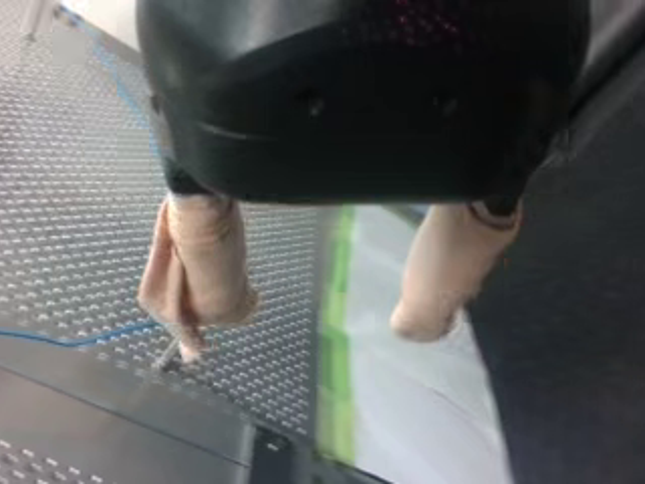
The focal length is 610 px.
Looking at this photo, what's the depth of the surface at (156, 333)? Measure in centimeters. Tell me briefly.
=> The depth of the surface at (156, 333) is 66.2 centimeters.
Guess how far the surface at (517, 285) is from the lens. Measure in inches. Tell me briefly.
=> The surface at (517, 285) has a depth from the camera of 43.0 inches.
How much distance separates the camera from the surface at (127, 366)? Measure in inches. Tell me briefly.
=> In this image, the depth of the surface at (127, 366) is roughly 24.0 inches.
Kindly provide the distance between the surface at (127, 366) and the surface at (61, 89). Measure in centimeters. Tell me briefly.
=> Straight-line distance, the surface at (127, 366) to the surface at (61, 89): 47.4 centimeters.
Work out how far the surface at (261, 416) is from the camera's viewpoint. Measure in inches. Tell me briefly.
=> Along the camera's viewing axis, the surface at (261, 416) is 26.2 inches out.
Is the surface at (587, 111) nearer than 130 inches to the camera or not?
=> yes
